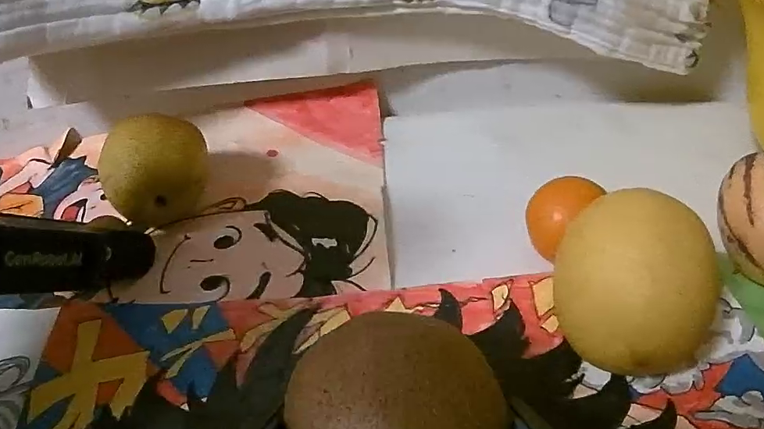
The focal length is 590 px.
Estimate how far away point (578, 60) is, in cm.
31.5
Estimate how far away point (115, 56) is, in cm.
28.8
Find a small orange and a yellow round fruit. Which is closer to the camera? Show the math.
Small orange: at (552, 208), depth ≈ 21.5 cm
Yellow round fruit: at (634, 260), depth ≈ 15.9 cm
Depths: 15.9 < 21.5
Answer: yellow round fruit
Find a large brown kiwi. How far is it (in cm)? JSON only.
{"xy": [396, 409], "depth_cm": 11.1}
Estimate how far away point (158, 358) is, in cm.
20.4
